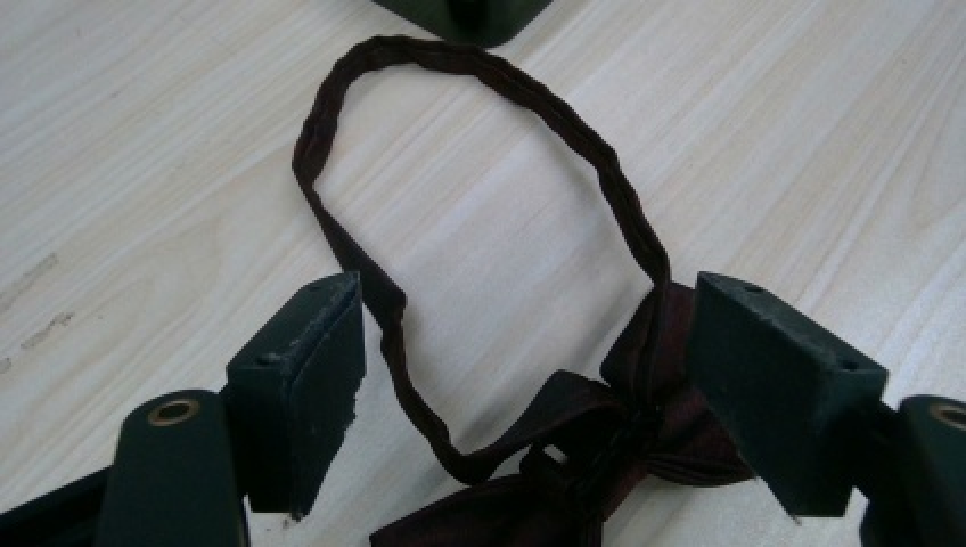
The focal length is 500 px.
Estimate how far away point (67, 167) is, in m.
0.20
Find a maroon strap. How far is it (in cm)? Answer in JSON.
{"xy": [582, 413], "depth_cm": 10.7}
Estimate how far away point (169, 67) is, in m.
0.21
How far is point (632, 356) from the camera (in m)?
0.12
